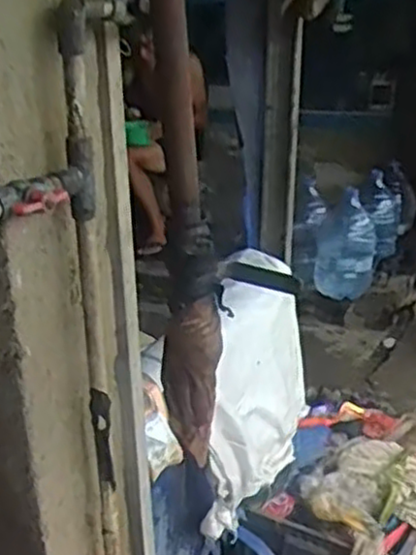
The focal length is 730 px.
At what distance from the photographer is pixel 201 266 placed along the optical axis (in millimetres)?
755

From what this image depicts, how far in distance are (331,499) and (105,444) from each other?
95.8cm

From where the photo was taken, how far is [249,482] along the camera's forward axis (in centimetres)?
151.0

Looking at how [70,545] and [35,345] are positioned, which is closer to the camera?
[35,345]

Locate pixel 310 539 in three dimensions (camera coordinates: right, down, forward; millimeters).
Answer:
(247, 621, 1689)

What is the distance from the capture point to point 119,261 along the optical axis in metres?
1.043

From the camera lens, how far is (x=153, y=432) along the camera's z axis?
1.277 meters

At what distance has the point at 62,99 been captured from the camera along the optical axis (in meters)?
0.819

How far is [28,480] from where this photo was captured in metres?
0.885

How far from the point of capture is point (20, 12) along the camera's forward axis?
750 mm

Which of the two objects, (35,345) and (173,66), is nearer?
(173,66)

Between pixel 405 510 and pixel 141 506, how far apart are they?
31.32 inches

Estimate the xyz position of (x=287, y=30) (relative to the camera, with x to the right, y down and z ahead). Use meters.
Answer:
(0.168, -0.529, 1.746)

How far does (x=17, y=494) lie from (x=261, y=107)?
118.6cm

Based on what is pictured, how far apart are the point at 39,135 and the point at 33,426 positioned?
13.31 inches

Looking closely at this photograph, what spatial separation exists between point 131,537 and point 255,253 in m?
0.917

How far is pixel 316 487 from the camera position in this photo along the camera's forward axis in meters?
1.805

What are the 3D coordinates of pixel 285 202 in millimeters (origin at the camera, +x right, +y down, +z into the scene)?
(191, -178, 1920)

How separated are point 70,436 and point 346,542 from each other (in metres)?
0.980

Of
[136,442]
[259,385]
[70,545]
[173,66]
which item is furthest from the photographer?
[259,385]

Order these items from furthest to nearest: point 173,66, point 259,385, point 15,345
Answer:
point 259,385, point 15,345, point 173,66

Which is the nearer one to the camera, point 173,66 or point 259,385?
point 173,66

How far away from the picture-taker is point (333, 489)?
1788mm
